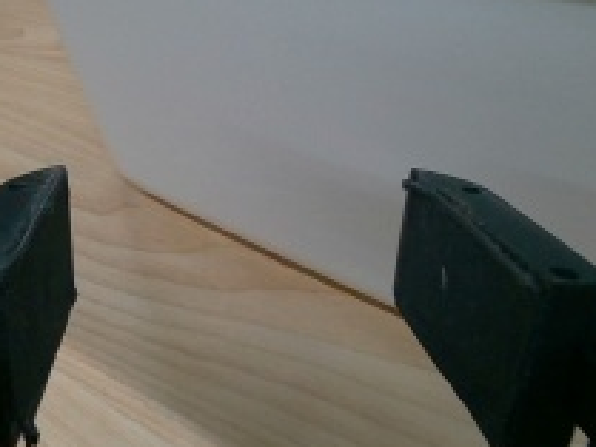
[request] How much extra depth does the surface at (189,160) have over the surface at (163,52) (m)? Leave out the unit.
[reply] 0.043
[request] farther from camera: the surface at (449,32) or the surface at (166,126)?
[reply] surface at (166,126)
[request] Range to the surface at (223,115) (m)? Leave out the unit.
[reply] 0.203
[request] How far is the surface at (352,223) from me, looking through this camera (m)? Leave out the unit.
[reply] 0.212
